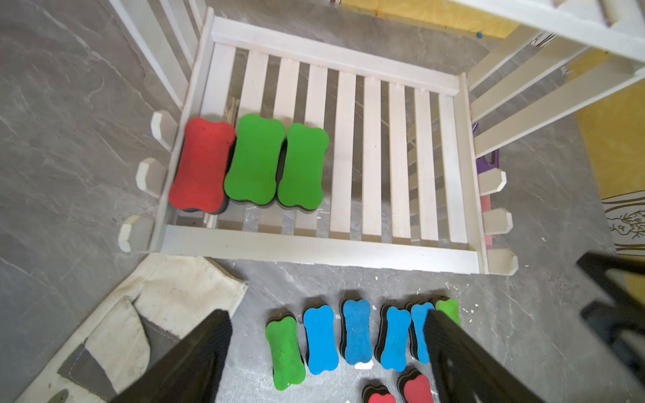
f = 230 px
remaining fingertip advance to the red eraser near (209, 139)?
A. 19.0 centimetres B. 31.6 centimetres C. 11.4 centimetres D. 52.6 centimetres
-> C
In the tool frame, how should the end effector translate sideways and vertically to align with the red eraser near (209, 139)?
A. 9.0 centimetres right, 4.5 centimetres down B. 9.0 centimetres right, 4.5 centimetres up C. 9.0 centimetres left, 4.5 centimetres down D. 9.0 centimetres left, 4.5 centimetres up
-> D
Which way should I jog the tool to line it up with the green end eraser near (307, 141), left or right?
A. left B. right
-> A
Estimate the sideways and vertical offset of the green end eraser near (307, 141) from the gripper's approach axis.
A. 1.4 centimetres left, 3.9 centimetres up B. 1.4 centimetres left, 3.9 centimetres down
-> A
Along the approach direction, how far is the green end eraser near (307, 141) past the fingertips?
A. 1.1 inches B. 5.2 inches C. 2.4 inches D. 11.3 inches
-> B
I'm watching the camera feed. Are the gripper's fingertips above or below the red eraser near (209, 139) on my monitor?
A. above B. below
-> B
